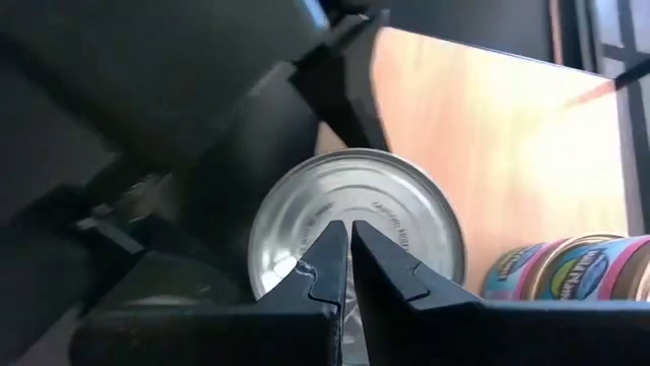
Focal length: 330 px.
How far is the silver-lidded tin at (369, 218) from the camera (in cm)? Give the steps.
Actual span ≈ 8.2 cm
Opposite edges: (253, 227), (452, 212)
Span in the image = √((452 - 253)² + (227 - 212)²) = 200 px
Depth = focal length · actual span / span in the image = 330 · 8.2 / 200 = 13.5 cm
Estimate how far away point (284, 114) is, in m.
0.239
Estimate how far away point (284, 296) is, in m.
0.060
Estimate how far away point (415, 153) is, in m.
0.200
